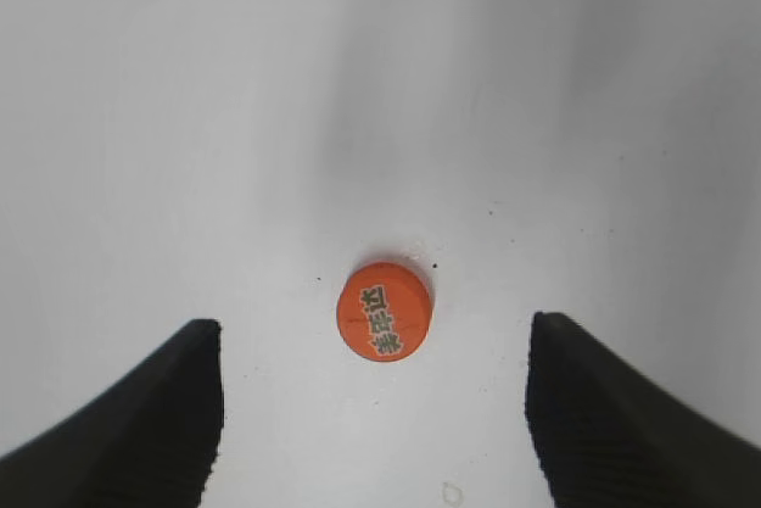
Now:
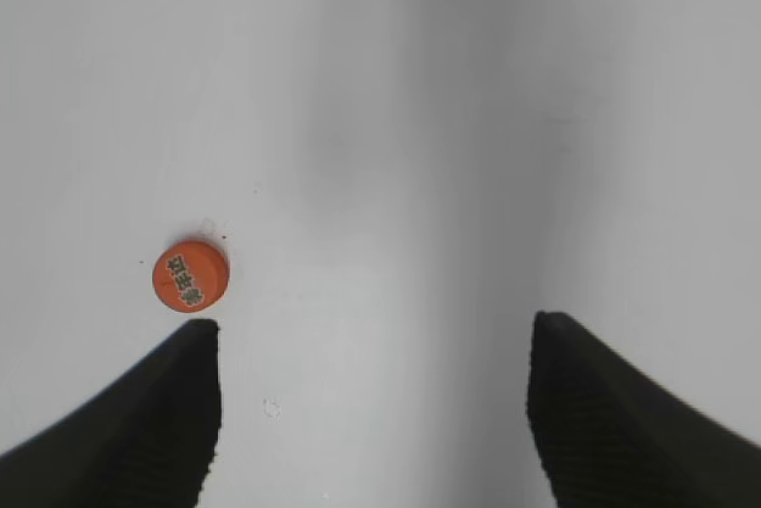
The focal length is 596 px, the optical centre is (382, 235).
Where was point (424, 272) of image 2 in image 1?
[713, 360]
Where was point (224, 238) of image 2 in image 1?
[435, 266]
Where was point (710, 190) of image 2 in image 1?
out of view
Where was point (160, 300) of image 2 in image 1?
[344, 340]
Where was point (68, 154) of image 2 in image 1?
[246, 122]
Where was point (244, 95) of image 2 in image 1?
[506, 74]
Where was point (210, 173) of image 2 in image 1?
[434, 177]
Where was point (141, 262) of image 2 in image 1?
[319, 279]
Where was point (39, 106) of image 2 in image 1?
[217, 51]
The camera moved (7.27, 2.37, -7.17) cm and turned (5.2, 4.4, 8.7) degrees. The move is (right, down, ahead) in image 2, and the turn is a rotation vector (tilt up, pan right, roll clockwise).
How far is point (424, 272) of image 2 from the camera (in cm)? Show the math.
In image 1: (713, 360)
Lens distortion: small
With the camera's turn undone = (713, 360) rotated by (-5.2, -4.4, -8.7) degrees = (680, 364)
Shift in x = 680 − 424 = 256 px
Pixels from centre = 680 − 382 = 298 px
Depth = (focal length × move right − pixels from centre × move ahead) ÷ shift = (596 × 7.27 − 298 × (-7.17)) ÷ 256 = (4332.92 − (-2136.66)) ÷ 256 = 6469.58 ÷ 256 = 25.3 cm
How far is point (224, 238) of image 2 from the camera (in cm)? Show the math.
In image 1: (435, 266)
Lens distortion: small
With the camera's turn undone = (435, 266) rotated by (-5.2, -4.4, -8.7) degrees = (398, 315)
Shift in x = 398 − 224 = 174 px
Pixels from centre = 398 − 382 = 16 px
Depth = (focal length × move right − pixels from centre × move ahead) ÷ shift = (596 × 7.27 − 16 × (-7.17)) ÷ 174 = (4332.92 − (-114.72)) ÷ 174 = 4447.64 ÷ 174 = 25.6 cm
